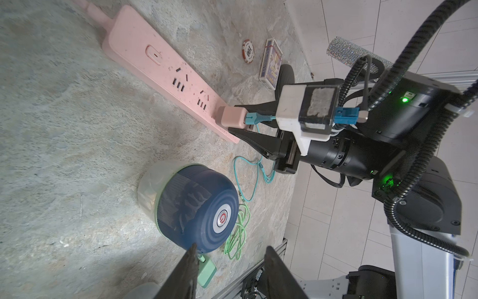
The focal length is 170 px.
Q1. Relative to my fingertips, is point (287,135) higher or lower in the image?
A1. Higher.

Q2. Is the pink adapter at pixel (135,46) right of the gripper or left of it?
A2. left

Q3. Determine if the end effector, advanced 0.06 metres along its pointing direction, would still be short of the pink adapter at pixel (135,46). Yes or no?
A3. Yes.

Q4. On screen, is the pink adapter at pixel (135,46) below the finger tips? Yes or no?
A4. No.

